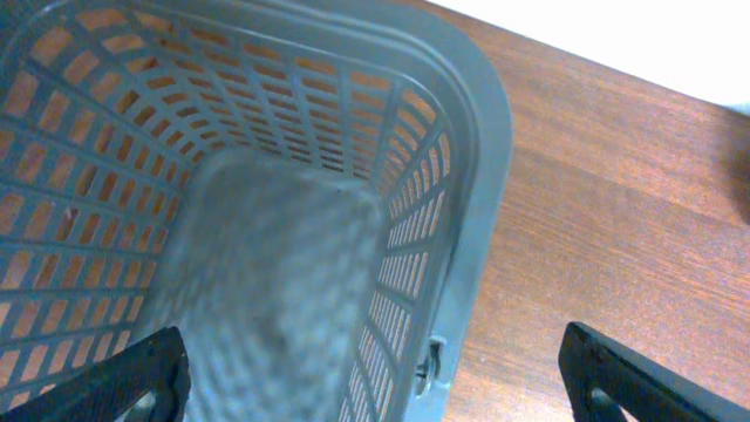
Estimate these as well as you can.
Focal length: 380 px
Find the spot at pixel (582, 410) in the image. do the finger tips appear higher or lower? Higher.
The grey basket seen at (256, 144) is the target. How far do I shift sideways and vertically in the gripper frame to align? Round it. 13 centimeters left and 4 centimeters down.
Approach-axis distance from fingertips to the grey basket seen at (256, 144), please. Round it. About 34 centimeters.
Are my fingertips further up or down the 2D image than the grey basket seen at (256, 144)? Down.
